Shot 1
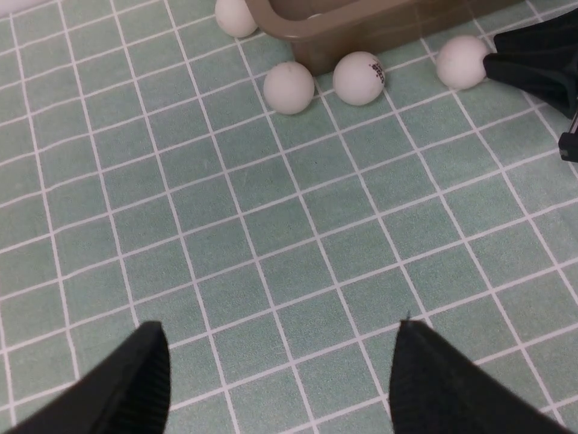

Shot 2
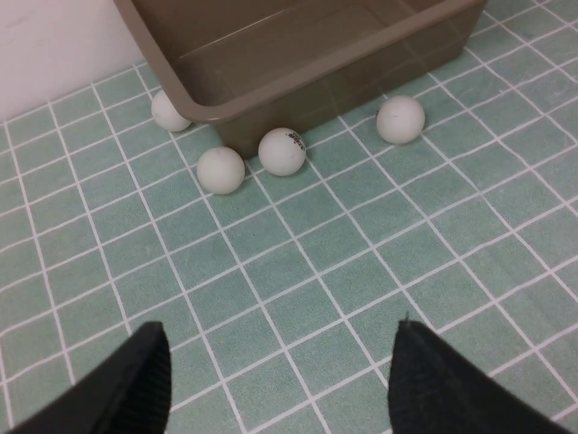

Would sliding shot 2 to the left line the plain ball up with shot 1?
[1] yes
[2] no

1

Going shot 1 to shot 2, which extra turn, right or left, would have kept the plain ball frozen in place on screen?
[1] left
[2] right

2

